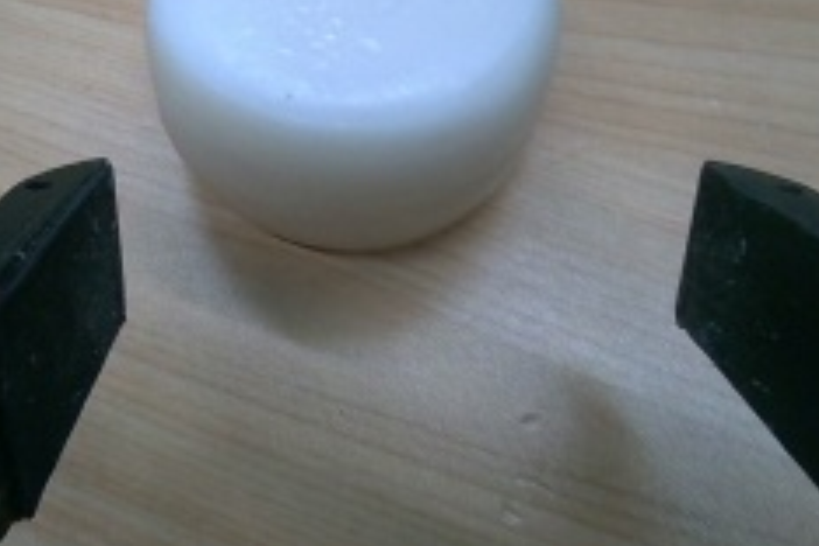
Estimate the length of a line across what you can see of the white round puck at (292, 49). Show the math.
Physical size ≈ 5.9 cm
Edges: (148, 49), (554, 49)
Apparent size = 554 − 148 = 406 px
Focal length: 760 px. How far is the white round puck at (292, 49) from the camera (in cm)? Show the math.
Depth = focal length × physical size / apparent size = 760 × 5.9 / 406 = 11.0 cm
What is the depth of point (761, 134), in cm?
14.0
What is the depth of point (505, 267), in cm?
12.8
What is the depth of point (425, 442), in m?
0.114
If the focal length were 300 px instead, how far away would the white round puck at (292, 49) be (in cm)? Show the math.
Depth = focal length × physical size / apparent size = 300 × 5.9 / 406 = 4.4 cm
